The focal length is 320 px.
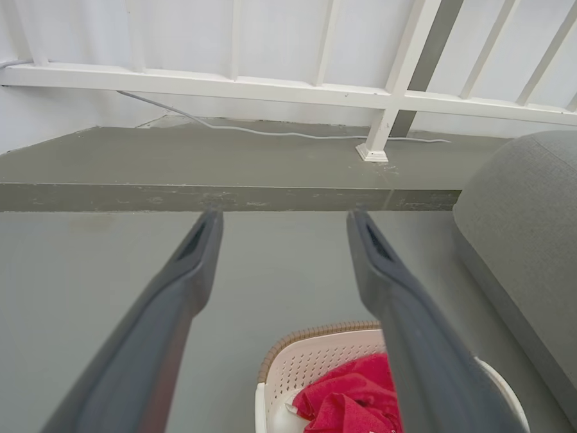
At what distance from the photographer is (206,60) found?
28.96 inches

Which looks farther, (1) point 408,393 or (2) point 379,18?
(2) point 379,18

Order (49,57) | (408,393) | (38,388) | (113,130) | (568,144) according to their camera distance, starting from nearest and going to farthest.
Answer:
(408,393) < (38,388) < (568,144) < (49,57) < (113,130)

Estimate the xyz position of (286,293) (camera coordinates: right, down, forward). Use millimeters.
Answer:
(-5, 145, 603)

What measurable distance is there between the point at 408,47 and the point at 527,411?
2.348ft

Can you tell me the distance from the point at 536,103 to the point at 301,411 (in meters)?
1.033

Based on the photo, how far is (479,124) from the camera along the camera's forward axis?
110.5cm

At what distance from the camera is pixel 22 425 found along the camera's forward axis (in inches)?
15.24

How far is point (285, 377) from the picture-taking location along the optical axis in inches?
16.94

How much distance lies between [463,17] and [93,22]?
0.943 meters

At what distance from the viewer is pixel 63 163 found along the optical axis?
0.652 metres

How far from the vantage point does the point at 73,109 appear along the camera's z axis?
71.5 cm

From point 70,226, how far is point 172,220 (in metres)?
0.204

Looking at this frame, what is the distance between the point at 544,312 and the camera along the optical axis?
0.489m

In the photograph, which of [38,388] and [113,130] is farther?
[113,130]

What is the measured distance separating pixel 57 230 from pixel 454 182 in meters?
0.951

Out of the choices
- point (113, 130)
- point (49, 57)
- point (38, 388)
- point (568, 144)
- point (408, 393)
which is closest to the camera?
point (408, 393)

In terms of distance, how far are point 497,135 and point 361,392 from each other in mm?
1120

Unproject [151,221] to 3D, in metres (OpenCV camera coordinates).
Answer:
(-0.300, 0.011, 0.674)

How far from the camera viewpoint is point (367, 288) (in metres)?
0.087

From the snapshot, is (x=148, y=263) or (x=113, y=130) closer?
(x=148, y=263)

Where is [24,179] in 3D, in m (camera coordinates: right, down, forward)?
(-0.535, -0.074, 0.596)

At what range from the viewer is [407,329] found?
0.227 ft
